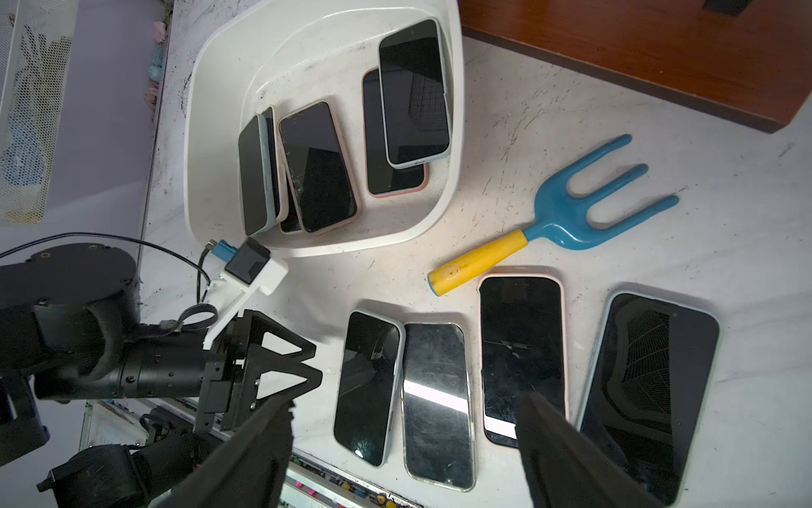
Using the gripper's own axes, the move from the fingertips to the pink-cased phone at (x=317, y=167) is 11 cm left, 1 cm up and 31 cm forward.
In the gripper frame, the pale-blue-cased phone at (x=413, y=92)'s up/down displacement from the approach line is 9 cm up.
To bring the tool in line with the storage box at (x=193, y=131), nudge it left.
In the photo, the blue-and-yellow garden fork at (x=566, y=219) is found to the right of the gripper.
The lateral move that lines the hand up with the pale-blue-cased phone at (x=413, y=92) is 1 cm right.
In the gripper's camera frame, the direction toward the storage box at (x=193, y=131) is up.
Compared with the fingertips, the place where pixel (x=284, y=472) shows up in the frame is lower.
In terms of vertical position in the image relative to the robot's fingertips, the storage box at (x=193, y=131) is further up.
